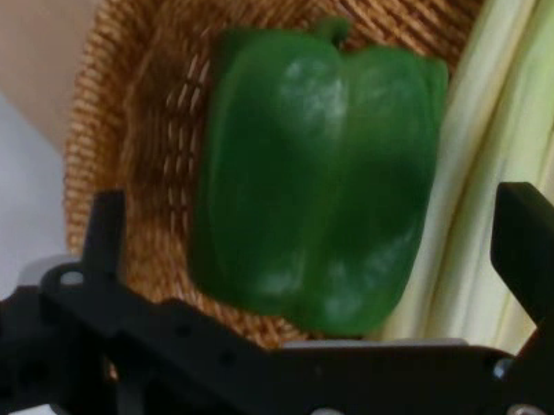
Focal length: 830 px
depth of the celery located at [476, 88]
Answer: 24.7 centimeters
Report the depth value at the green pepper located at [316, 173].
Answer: 20.9 centimeters
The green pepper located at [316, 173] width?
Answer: 5.8 centimeters
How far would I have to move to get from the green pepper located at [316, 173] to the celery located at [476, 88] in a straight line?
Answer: 6.9 centimeters
